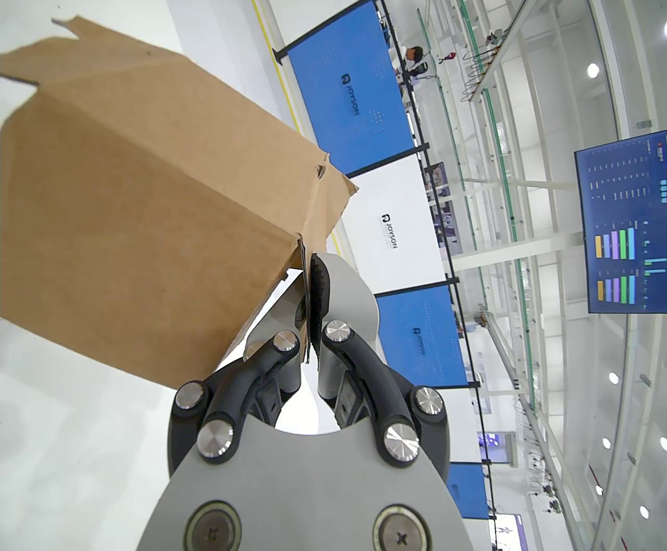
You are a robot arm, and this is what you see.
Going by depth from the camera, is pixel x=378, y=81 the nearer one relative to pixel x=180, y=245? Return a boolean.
False
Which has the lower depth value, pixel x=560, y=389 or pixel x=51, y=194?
Pixel x=51, y=194
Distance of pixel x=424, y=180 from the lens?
259 cm
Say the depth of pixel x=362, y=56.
234 cm
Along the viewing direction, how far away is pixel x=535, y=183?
349 cm
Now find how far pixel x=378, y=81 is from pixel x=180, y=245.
305 cm
